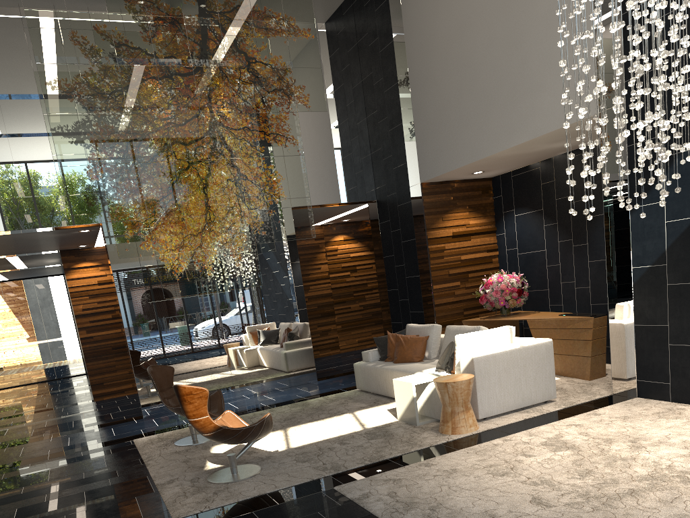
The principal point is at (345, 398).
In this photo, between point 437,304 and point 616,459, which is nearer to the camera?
point 616,459

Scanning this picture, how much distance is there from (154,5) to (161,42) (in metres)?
0.42

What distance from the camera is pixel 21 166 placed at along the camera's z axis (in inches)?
297

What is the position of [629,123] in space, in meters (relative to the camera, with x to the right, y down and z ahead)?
(2.62, -2.53, 5.36)

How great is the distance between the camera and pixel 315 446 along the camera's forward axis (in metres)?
5.78

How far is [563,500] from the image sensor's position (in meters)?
3.72

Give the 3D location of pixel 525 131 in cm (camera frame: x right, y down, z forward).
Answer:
(202, -298, 650)

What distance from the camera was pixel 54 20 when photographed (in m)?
6.73

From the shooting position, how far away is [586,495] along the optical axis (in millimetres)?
3750

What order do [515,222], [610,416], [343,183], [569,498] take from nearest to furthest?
[569,498] < [610,416] < [515,222] < [343,183]

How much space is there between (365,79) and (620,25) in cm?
625

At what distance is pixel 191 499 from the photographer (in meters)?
4.74

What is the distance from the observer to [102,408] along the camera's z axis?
10076 millimetres

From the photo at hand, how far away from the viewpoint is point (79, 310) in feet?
35.0

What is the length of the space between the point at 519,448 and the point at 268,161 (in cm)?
543

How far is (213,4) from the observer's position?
7.42 m

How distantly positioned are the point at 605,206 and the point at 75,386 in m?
12.2

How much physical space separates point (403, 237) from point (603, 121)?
551 centimetres

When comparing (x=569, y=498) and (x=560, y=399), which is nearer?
(x=569, y=498)

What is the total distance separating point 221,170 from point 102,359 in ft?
16.1

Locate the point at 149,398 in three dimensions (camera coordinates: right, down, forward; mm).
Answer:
(-2879, 3, 8577)

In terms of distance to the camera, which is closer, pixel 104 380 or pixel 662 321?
pixel 662 321

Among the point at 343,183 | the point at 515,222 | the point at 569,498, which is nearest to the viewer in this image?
the point at 569,498
